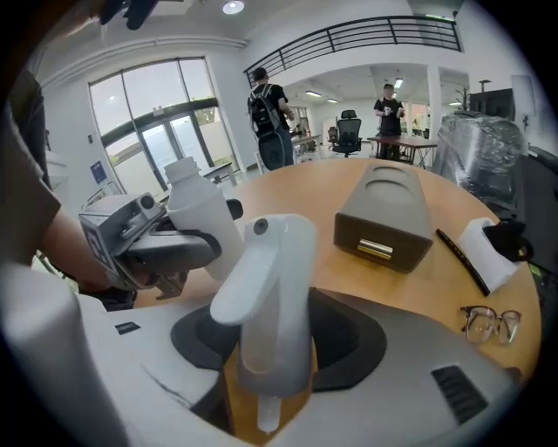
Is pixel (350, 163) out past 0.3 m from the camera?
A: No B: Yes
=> B
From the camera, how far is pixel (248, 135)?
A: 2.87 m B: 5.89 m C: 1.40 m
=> B
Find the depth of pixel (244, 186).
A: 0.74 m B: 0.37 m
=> A
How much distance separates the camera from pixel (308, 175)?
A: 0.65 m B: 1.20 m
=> A
